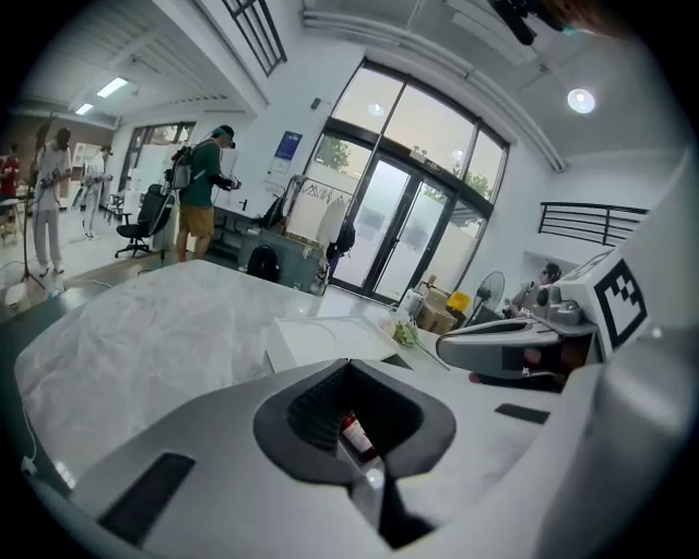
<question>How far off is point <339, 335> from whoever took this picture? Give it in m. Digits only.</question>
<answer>0.320</answer>
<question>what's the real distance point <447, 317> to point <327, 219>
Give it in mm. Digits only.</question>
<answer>2377</answer>
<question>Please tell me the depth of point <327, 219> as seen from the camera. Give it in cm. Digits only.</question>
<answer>238.0</answer>
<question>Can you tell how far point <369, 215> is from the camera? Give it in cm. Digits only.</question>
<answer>262.9</answer>
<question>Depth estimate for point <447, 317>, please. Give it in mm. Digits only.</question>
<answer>2303</answer>
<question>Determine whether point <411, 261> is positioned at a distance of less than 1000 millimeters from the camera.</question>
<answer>No</answer>
